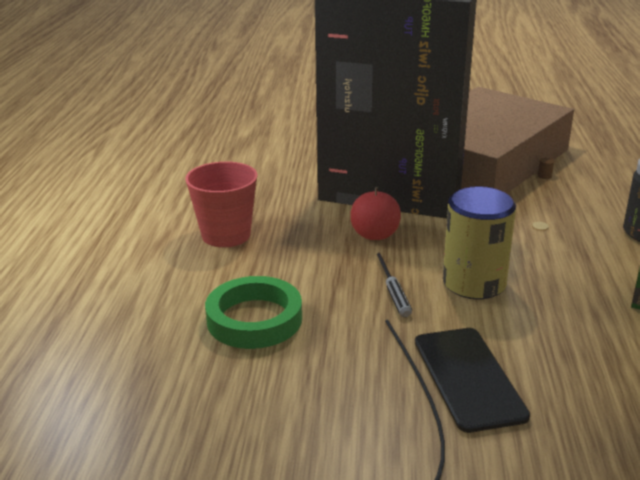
Q1. The phone at x=471, y=380 or the screwdriver at x=396, y=291: which one is nearer the camera?
A1. The phone.

Q2. distance from camera to the can at x=478, y=242 in cm?
A2. 87.5 centimeters.

Q3. distance camera the spot at x=131, y=320
[cm]
A3. 88.9 centimeters.

Q4. Estimate the camera's range to the spot at x=515, y=315. [cm]
A4. 88.8 centimeters.

Q5. How much is the distance from the phone at x=471, y=380 to the spot at x=515, y=315 in cm?
A5. 13.8 centimeters.

